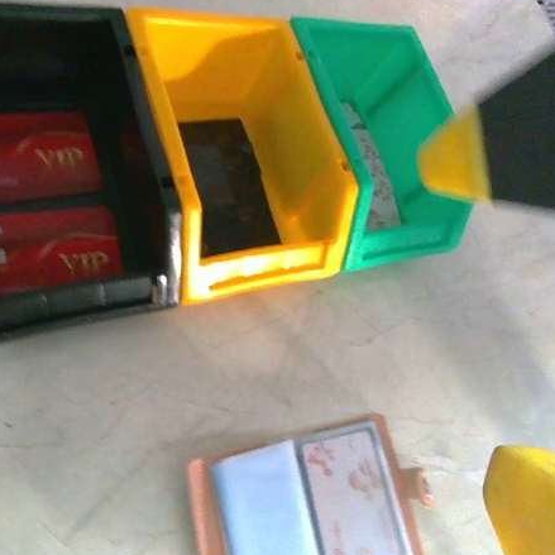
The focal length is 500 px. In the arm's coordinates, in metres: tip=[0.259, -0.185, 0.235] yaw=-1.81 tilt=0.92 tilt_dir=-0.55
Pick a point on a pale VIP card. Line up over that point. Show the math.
Pale VIP card: at (360, 526)
Spot straight below the gripper: (90, 492)
Offset right in the image ≈ 0.169 m
Offset up in the image ≈ -0.022 m
Image right, in the arm's axes = (cos(yaw), sin(yaw)) = (cos(-1.81), sin(-1.81)) = (-0.237, -0.972)
Image up, in the arm's axes = (-sin(yaw), cos(yaw)) = (0.972, -0.237)
Move = offset right × image right + offset up × image up = 0.169 × (-0.237, -0.972) + (-0.022) × (0.972, -0.237) = (-0.061, -0.159) m
Goal = tip + move = (0.259, -0.185) + (-0.061, -0.159) = (0.198, -0.344) m
Length of the move = √((-0.061)² + (-0.159)²) = 0.170 m
Lined up to begin with (within 0.02 m)? 0.170 ≥ 0.02, so no
